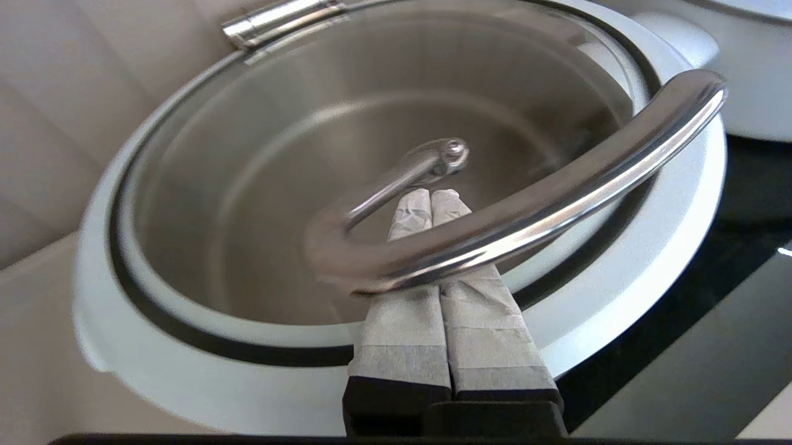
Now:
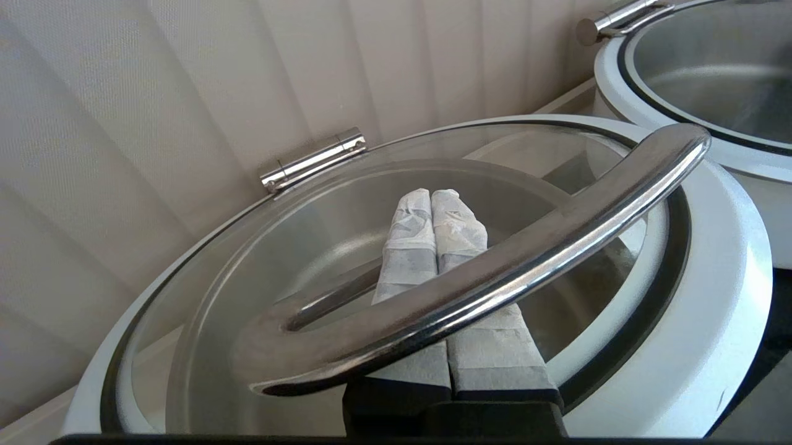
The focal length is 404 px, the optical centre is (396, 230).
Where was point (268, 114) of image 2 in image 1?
out of view
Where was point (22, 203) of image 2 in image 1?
out of view
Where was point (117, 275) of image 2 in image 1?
[72, 139]
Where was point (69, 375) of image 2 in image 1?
[32, 248]
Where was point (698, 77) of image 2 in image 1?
out of view
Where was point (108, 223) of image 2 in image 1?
[54, 73]
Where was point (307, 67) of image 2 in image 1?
out of view
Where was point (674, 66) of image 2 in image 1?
out of view
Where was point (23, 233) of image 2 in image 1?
out of view
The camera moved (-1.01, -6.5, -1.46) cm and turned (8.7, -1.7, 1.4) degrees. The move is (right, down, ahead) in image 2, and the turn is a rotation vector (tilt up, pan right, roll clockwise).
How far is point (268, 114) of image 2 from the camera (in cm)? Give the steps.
In image 1: out of view, so can't triangulate
Depth ≈ 39.1 cm
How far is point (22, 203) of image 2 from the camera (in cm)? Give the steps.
In image 1: out of view, so can't triangulate
Depth ≈ 32.5 cm
